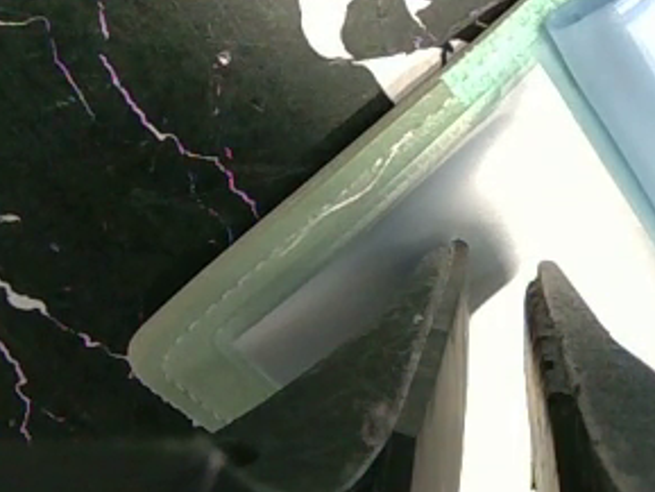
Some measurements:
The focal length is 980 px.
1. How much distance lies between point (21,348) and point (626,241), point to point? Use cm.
9.4 cm
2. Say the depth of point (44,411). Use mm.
145 mm
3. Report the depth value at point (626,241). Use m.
0.162 m
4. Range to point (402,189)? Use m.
0.144 m
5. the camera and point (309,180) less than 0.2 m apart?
yes
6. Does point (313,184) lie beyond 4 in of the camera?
yes
